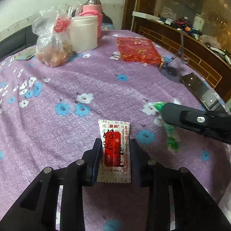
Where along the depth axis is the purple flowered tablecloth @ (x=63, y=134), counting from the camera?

Measured from the camera, the purple flowered tablecloth @ (x=63, y=134) is 12.7 cm away.

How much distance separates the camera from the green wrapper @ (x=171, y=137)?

The estimated depth of the green wrapper @ (x=171, y=137) from the camera is 14.3 cm.

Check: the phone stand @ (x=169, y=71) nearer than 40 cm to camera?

yes

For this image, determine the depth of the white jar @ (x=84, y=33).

The z-distance from the camera to the white jar @ (x=84, y=33) is 21.7 cm.

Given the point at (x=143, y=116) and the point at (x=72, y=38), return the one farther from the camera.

For the point at (x=143, y=116) versus the point at (x=72, y=38), the deeper object is the point at (x=72, y=38).

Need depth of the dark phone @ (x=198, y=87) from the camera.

The dark phone @ (x=198, y=87) has a depth from the camera of 21.2 cm.

